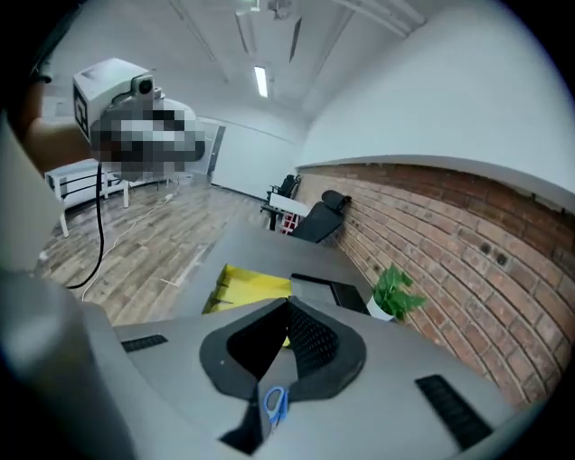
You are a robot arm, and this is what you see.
Which is closer: the point at x=294, y=208, the point at x=277, y=141? Answer in a sentence.

The nearer one is the point at x=294, y=208.

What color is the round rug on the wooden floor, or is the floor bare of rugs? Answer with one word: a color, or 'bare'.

Bare

For this image, determine the depth of the point at x=336, y=206. (in cm) Answer in a sentence.

The point at x=336, y=206 sits about 105.1 cm away.

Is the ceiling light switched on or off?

The ceiling light is switched on.

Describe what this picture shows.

A wide-angle view from a gripper over a grey table holding a yellow tray, a dark flat object and a leafy plant in a white pot, beside a brick wall in a room with a wood-look floor.

nearer the camera? the office chair at x=323, y=217 or the box at x=249, y=288
Tell me briefly.

The box.

Checking: how far is the small potted plant at x=394, y=294 from my camera right now, in cm? Tell me briefly.

Somewhere near 33.0 cm.

